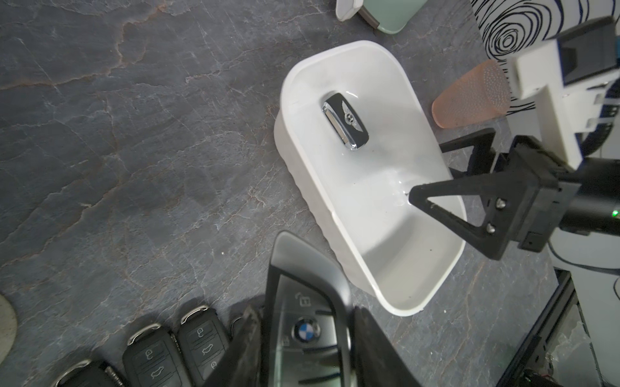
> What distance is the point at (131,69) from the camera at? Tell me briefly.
Roughly 0.189 m.
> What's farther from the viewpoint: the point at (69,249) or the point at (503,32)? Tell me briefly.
the point at (503,32)
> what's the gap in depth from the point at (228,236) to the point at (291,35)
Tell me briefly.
by 0.056 m
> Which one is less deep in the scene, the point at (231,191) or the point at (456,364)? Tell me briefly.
The closer one is the point at (231,191).
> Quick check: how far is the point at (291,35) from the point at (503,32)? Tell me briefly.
That's roughly 0.531 m.
